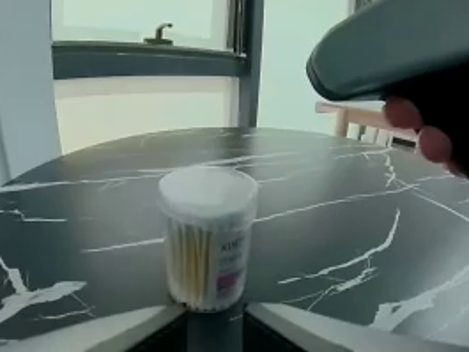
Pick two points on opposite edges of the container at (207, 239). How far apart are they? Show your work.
True size ≈ 4.6 cm
Edge pixels: (165, 238), (250, 238)
Apparent size = 250 − 165 = 85 px
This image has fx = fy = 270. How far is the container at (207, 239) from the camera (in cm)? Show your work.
Depth = focal length × true size / apparent size = 270 × 4.6 / 85 = 14.6 cm
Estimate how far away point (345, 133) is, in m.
1.26
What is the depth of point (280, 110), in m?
1.55
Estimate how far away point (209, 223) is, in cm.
13.0
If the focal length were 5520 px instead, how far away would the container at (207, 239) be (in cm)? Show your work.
Depth = focal length × true size / apparent size = 5520 × 4.6 / 85 = 298.7 cm
